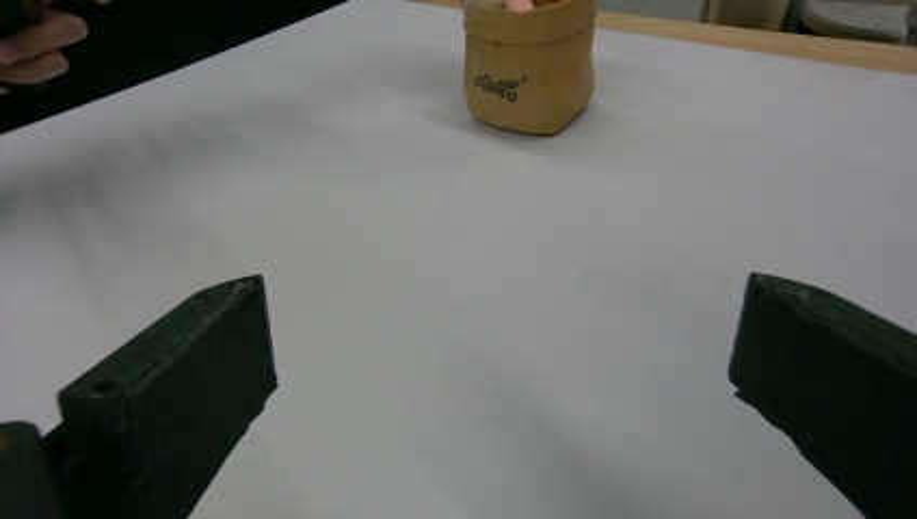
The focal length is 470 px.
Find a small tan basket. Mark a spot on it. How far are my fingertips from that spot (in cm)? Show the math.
Where the fingertips would meet: pixel (495, 286), depth ≈ 11.2 cm
Small tan basket: pixel (530, 76), depth ≈ 27.4 cm
Forward = object depth − fingertip depth = 27.4 − 11.2 = 16.2 cm
Right of the fingertips ≈ 3.4 cm
Down from the fingertips ≈ -11.3 cm
Distance = √(forward² + right² + down²) = √(16.2² + 3.4² + (-11.3)²) = 20.0 cm
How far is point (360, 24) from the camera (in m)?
0.541
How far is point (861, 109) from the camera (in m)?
0.265
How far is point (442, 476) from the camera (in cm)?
15.3
